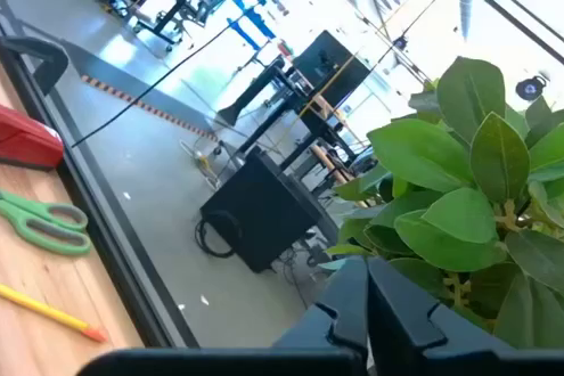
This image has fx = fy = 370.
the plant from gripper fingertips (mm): 54
